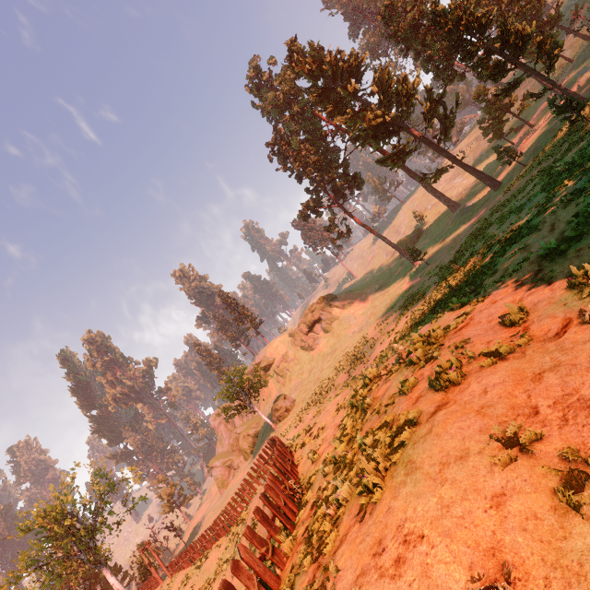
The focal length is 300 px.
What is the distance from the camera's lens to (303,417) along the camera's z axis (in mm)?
33469

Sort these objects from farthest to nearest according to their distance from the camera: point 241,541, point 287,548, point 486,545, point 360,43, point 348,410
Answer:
1. point 360,43
2. point 241,541
3. point 348,410
4. point 287,548
5. point 486,545

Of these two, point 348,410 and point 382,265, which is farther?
point 382,265

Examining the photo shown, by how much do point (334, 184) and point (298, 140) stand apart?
8499 mm

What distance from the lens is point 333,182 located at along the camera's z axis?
150 feet

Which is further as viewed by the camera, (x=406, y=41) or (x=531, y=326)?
(x=406, y=41)

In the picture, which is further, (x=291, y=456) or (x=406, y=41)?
(x=406, y=41)

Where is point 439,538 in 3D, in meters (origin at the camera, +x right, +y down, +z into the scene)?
(1.81, 3.05, 3.69)

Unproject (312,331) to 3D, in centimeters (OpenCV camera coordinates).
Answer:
(332, 674, 5456)

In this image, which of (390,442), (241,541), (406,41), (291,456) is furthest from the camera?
(406,41)

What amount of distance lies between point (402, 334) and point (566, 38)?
62.4 m

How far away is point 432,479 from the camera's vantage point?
4418 mm

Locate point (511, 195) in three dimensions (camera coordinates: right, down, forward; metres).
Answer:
(19.59, -8.98, 26.73)

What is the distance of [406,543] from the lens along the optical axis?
392 centimetres

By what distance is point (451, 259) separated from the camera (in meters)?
28.2

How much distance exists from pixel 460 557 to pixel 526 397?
2.74 meters

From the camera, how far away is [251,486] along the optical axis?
2019 centimetres

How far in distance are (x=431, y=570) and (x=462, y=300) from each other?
31.9 feet

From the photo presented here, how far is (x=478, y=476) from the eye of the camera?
13.3 ft

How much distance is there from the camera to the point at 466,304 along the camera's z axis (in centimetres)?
1127

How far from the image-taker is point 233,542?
1881cm

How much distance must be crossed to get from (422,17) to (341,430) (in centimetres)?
4792

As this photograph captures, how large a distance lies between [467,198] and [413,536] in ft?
163
